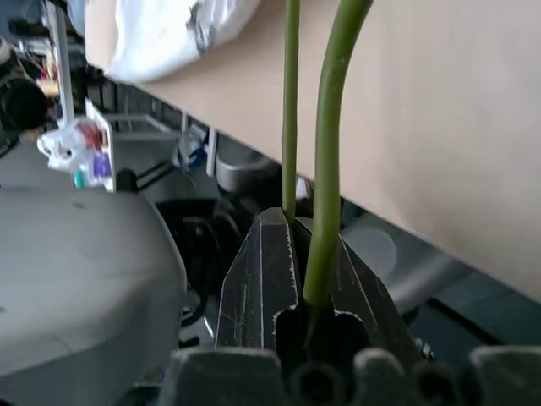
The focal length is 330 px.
> How far is the point at (291, 217) beyond the point at (299, 271) as seen from the camera? Roughly is fine.
Approx. 3 cm
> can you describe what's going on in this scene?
a dark gripper at the bottom is by two green, stem-like strands that run up past the edge of a tan table. a white plastic-looking item sits on the table, and the background is a cluttered room with metal frames, bags and a large grey rounded surface on the left.
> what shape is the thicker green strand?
it's long and tube-like with a gentle curve.
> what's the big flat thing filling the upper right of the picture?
a tan tabletop
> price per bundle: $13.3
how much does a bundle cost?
a bundle costs $13.3.
